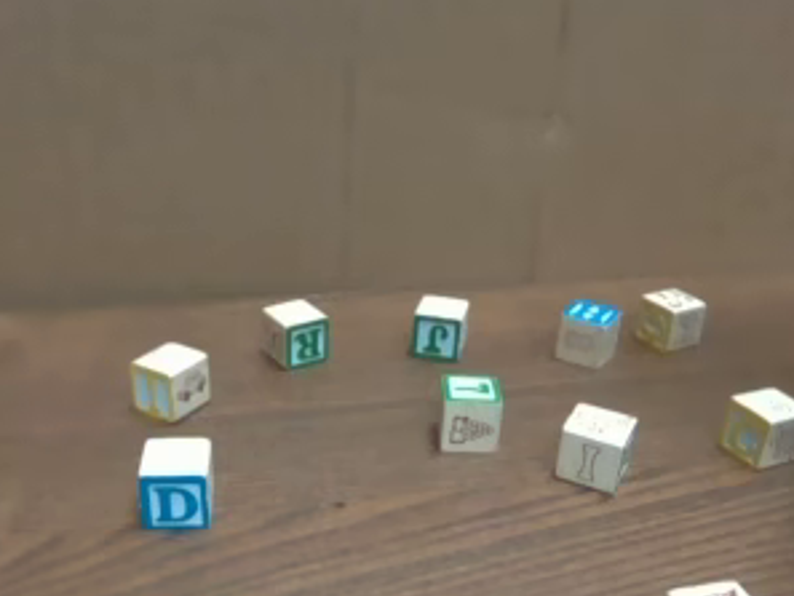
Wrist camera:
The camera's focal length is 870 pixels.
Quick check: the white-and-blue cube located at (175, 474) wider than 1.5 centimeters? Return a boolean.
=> true
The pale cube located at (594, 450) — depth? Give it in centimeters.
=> roughly 41.9 centimeters
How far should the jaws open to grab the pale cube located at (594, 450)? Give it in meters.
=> roughly 0.033 meters
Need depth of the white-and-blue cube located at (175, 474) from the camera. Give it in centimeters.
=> roughly 37.6 centimeters
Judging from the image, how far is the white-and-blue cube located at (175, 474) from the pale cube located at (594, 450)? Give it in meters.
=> roughly 0.198 meters
